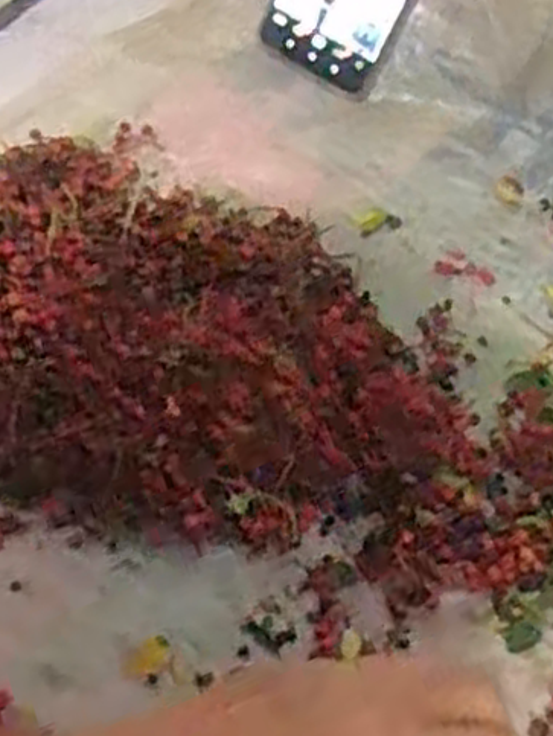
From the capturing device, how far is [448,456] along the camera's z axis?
451 millimetres

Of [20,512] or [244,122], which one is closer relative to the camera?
[20,512]

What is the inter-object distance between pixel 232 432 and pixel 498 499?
0.110 meters

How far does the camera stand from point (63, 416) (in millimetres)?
436

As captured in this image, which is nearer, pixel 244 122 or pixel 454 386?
pixel 454 386

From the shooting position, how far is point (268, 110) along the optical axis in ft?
1.936

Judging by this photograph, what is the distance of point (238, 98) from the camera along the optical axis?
1.939 feet

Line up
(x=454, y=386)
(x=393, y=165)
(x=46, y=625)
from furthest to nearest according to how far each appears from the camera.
(x=393, y=165)
(x=454, y=386)
(x=46, y=625)

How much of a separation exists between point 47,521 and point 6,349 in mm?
72

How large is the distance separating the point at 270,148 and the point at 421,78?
4.17 inches

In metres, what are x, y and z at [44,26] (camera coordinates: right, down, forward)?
(-0.130, -0.192, 0.611)

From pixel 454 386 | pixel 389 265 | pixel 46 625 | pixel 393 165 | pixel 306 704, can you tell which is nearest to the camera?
pixel 306 704

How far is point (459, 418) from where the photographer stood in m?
0.465

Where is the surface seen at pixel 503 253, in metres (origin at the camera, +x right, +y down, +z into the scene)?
(0.114, -0.057, 0.552)

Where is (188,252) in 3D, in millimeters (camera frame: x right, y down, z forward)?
(-38, -51, 481)

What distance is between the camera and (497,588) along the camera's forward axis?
1.387 ft

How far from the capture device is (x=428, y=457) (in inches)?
17.60

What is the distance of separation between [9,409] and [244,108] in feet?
0.754

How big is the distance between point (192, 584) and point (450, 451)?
4.59 inches

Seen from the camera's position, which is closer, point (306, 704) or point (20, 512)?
point (306, 704)

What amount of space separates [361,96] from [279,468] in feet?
0.895

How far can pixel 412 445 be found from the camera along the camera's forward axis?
0.448 metres

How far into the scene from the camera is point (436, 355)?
49.2 cm
